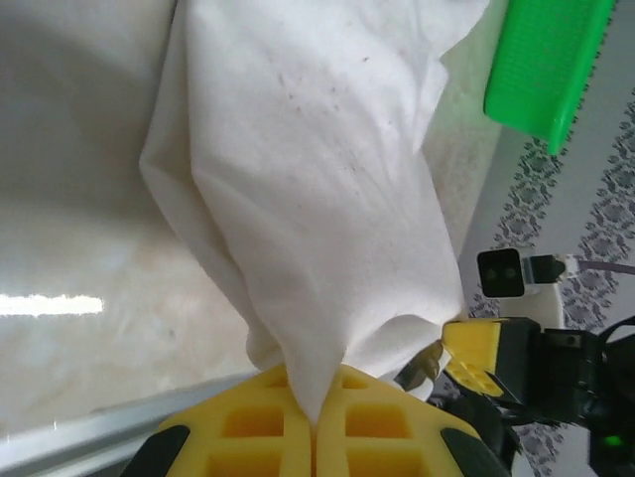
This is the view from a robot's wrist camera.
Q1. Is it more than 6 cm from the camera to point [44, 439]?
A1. Yes.

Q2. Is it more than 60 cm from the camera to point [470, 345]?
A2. No.

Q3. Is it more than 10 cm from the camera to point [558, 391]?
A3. Yes.

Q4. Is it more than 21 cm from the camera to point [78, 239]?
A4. No.

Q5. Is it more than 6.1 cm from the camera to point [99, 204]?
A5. Yes.

